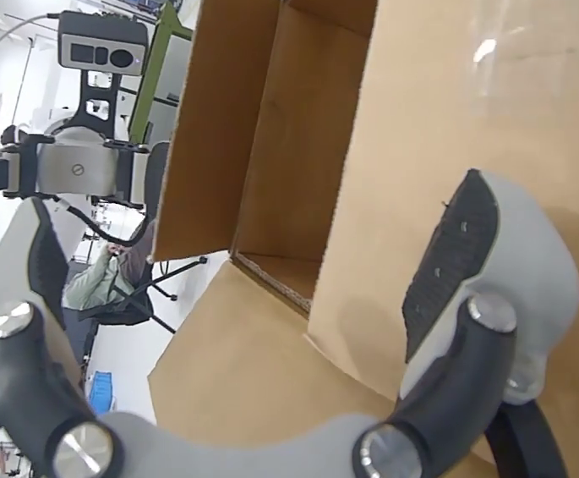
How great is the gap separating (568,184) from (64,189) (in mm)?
299

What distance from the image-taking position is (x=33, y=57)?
547.8cm

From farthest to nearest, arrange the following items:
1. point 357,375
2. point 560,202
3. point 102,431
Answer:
point 357,375
point 560,202
point 102,431

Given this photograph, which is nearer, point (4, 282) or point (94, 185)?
point (4, 282)

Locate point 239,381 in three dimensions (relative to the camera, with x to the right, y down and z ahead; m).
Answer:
(-0.029, 0.077, 0.232)

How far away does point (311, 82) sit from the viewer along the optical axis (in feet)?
0.989

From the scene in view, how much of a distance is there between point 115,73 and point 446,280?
31.0 centimetres

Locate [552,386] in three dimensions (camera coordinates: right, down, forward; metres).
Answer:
(0.067, 0.038, 0.111)

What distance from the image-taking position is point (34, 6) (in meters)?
5.338

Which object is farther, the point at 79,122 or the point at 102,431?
the point at 79,122

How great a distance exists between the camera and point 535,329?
0.272ft

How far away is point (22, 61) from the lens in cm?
549.6

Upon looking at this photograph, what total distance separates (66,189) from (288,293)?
0.182 m

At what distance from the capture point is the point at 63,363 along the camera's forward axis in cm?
7.8

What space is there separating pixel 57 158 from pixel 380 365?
0.255 m

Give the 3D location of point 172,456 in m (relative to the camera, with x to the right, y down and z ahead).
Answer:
(-0.018, 0.032, 0.062)

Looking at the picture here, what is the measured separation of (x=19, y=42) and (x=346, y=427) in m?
7.490

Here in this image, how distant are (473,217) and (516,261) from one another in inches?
0.53

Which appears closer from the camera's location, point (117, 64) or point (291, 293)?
point (291, 293)

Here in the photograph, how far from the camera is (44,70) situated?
18.147ft

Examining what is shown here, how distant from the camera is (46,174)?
0.895ft

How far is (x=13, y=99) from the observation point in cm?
562.2

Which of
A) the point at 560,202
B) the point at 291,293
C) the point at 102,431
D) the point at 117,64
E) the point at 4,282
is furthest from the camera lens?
the point at 117,64
